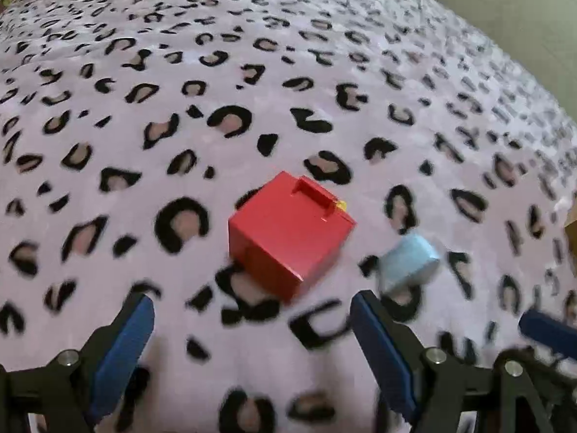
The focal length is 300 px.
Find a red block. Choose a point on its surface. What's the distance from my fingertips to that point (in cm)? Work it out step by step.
Where the fingertips would meet: at (251, 291), depth ≈ 13.1 cm
Red block: at (289, 232), depth ≈ 14.6 cm
Ahead = object depth - fingertip depth = 14.6 - 13.1 = 1.5 cm
Right of the fingertips ≈ 1.8 cm
Down from the fingertips ≈ -2.6 cm
Distance = √(ahead² + right² + down²) = √(1.5² + 1.8² + (-2.6)²) = 3.5 cm
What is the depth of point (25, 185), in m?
0.192
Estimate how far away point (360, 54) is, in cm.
30.8
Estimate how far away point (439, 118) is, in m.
0.250
